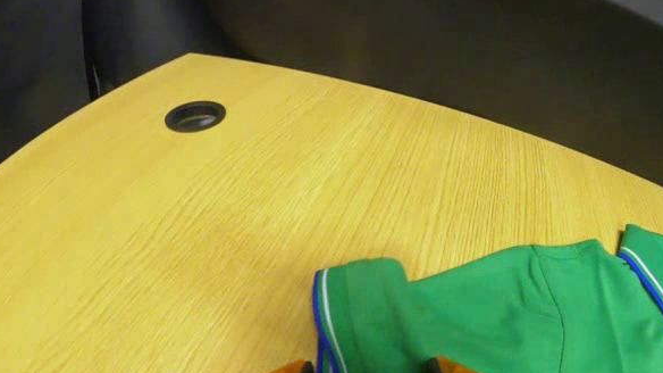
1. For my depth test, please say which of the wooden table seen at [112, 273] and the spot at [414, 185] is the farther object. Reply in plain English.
Looks like the spot at [414, 185].
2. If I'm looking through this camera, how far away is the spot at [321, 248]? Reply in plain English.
About 7.1 inches.
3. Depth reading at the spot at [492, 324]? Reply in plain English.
Its depth is about 5.8 inches.
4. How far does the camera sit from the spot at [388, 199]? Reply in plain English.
About 8.4 inches.
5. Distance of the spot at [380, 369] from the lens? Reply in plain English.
5.0 inches.
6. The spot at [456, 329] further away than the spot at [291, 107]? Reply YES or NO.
NO
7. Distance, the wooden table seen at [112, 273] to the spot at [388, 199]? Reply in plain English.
6.4 inches or so.
